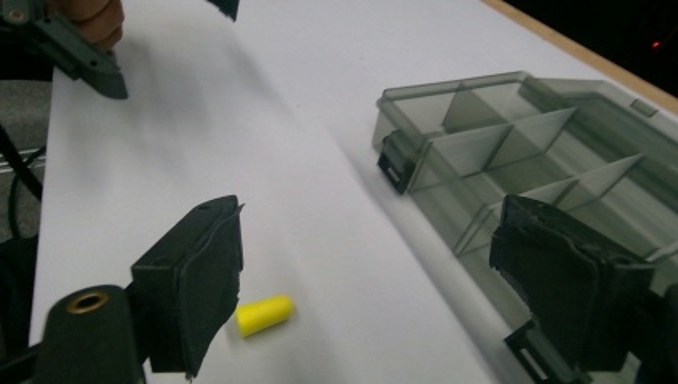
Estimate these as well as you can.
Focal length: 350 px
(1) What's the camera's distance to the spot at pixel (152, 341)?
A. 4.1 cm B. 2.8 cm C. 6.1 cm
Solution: C
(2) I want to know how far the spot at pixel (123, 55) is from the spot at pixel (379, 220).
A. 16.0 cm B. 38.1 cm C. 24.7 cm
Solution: C
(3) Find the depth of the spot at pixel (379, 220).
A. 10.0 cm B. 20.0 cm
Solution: B
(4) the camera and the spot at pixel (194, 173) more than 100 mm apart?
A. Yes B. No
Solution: A
